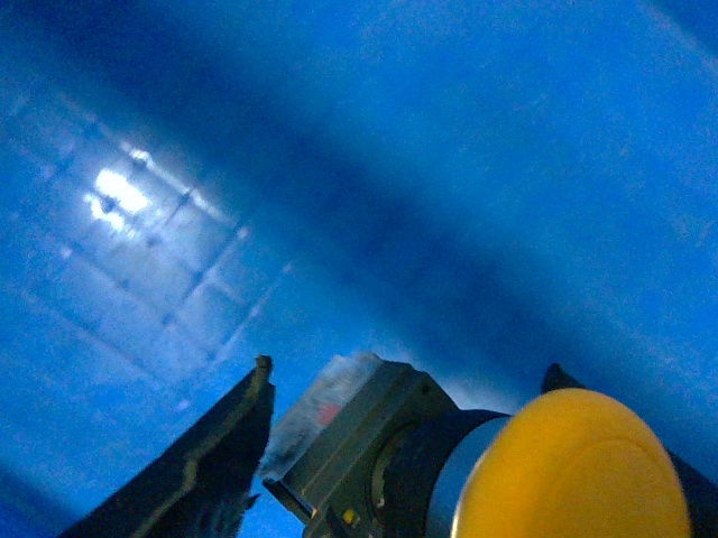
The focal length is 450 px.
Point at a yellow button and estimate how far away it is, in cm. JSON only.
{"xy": [572, 472], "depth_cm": 6.3}
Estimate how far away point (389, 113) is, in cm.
17.6
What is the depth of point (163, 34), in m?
0.171
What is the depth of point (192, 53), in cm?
17.2
